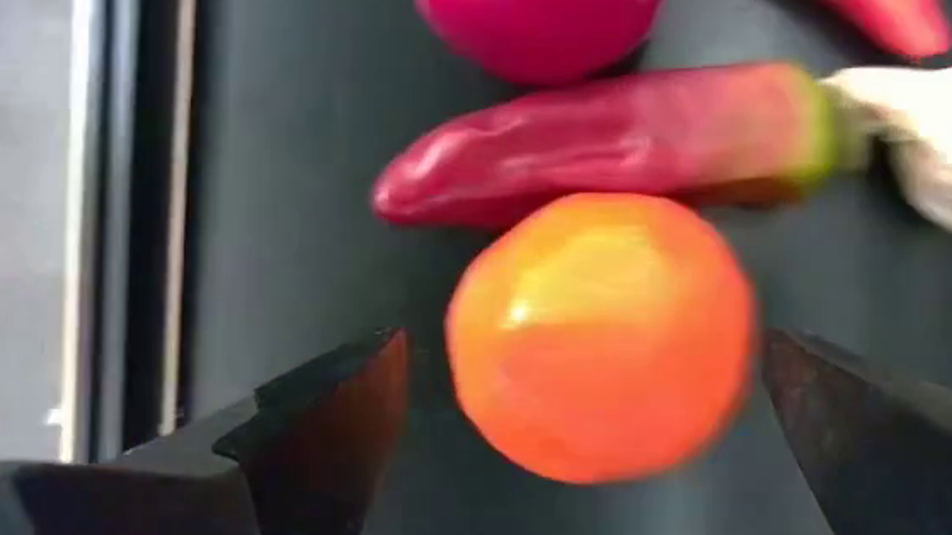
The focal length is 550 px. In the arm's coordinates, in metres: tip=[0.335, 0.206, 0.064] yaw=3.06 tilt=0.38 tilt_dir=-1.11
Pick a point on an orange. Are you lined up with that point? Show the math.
Orange: at (600, 338)
Where the gripper would land: (592, 353)
Offset right in the picture ≈ 0.002 m
Offset up in the picture ≈ 0.003 m
Picture right, in the arm's axes = (cos(yaw), sin(yaw)) = (cos(3.06), sin(3.06)) = (-0.997, 0.082)
Picture up, in the arm's axes = (-sin(yaw), cos(yaw)) = (-0.082, -0.997)
Move = offset right × picture right + offset up × picture up = 0.002 × (-0.997, 0.082) + 0.003 × (-0.082, -0.997) = (-0.002, -0.003) m
Goal = tip + move = (0.335, 0.206) + (-0.002, -0.003) = (0.333, 0.203) m
Distance to move = √((-0.002)² + (-0.003)²) = 0.004 m
Lined up (within 0.02 m)? 0.004 < 0.02, so yes
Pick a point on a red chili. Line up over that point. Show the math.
Red chili: at (608, 140)
Where the gripper would land: (592, 353)
Offset right in the picture ≈ 0.000 m
Offset up in the picture ≈ 0.048 m
Picture right, in the arm's axes = (cos(yaw), sin(yaw)) = (cos(3.06), sin(3.06)) = (-0.997, 0.082)
Picture up, in the arm's axes = (-sin(yaw), cos(yaw)) = (-0.082, -0.997)
Move = offset right × picture right + offset up × picture up = 0.000 × (-0.997, 0.082) + 0.048 × (-0.082, -0.997) = (-0.004, -0.048) m
Goal = tip + move = (0.335, 0.206) + (-0.004, -0.048) = (0.331, 0.158) m
Distance to move = √((-0.004)² + (-0.048)²) = 0.048 m
Lined up before moving (within 0.02 m)? 0.048 ≥ 0.02, so no
